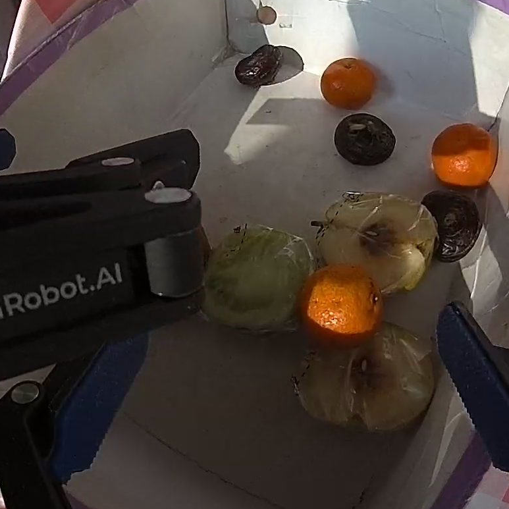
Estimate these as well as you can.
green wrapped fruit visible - yes
